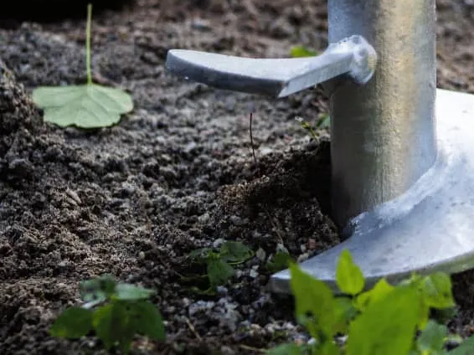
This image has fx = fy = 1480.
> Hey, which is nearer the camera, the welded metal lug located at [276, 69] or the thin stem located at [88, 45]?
the welded metal lug
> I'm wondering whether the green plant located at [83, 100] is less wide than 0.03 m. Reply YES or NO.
NO
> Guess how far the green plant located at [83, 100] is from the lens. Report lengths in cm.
approximately 98.9 cm
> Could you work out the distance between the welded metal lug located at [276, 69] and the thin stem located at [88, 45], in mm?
approximately 332 mm
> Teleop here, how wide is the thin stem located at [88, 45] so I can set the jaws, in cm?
approximately 0.3 cm
